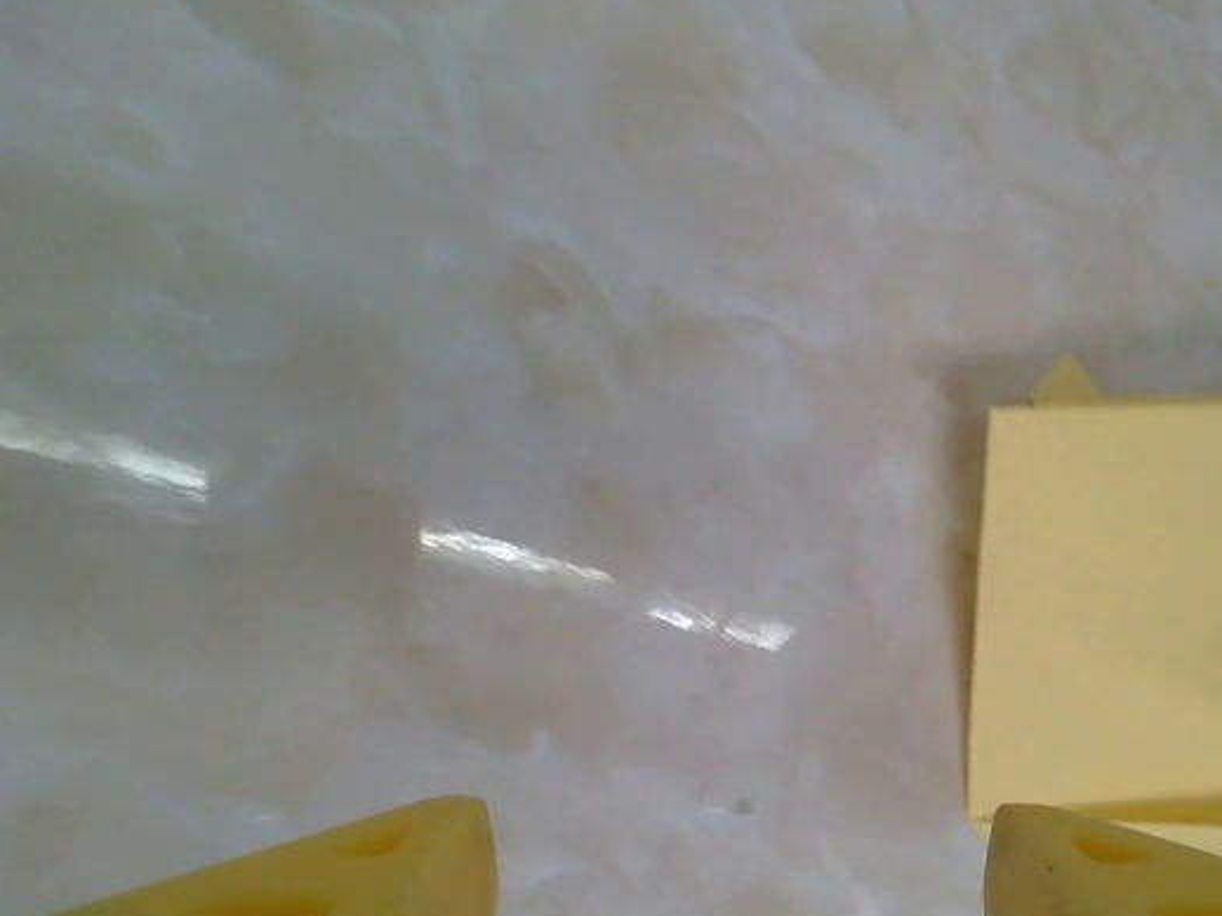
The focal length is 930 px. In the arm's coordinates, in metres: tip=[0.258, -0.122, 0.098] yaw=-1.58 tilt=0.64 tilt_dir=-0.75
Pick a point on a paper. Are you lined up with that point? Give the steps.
Paper: at (1178, 547)
Where the gripper would land if lowered vertically: (530, 688)
Offset right in the image: about 0.130 m
Offset up in the image: about 0.026 m
Image right, in the arm's axes = (cos(yaw), sin(yaw)) = (cos(-1.58), sin(-1.58)) = (-0.009, -1.000)
Image up, in the arm's axes = (-sin(yaw), cos(yaw)) = (1.000, -0.009)
Move = offset right * image right + offset up * image up = 0.130 * (-0.009, -1.000) + 0.026 * (1.000, -0.009) = (0.025, -0.130) m
New position = tip + move = (0.258, -0.122) + (0.025, -0.130) = (0.283, -0.252) m
Length of the move = sqrt(0.025^2 + (-0.130)^2) = 0.132 m
Lined up (within 0.02 m)? 0.132 >= 0.02, so no
